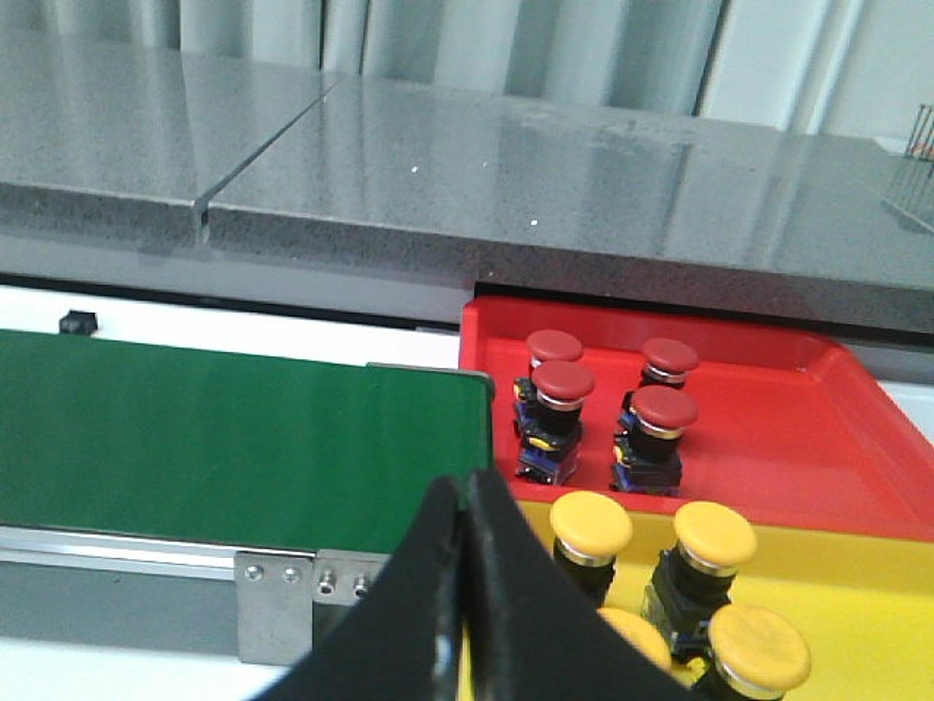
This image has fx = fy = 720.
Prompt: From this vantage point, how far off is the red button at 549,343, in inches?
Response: ~18.4 in

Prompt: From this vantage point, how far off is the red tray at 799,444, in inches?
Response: ~20.8 in

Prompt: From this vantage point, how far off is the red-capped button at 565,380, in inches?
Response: ~16.9 in

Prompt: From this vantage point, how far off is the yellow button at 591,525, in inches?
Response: ~12.7 in

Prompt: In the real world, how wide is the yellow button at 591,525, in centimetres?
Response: ~3.7 cm

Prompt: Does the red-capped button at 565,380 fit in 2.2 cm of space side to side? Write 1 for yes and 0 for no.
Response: 0

